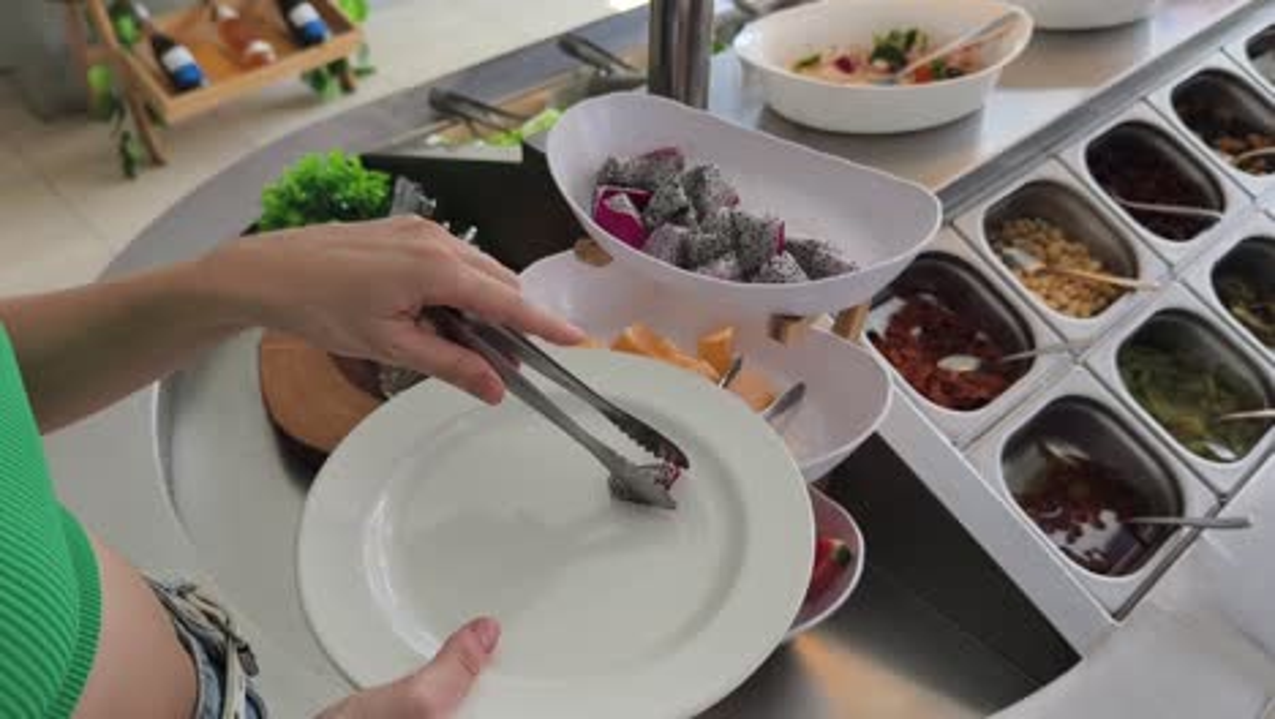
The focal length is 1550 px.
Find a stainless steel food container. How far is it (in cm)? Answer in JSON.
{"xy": [1104, 445], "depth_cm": 110.3}
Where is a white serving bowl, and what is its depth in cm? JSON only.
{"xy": [761, 189], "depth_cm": 102.1}
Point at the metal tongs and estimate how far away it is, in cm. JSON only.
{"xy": [529, 393], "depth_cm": 82.0}
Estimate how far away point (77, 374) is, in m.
0.872
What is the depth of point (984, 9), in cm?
121.1
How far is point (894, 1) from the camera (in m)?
1.231
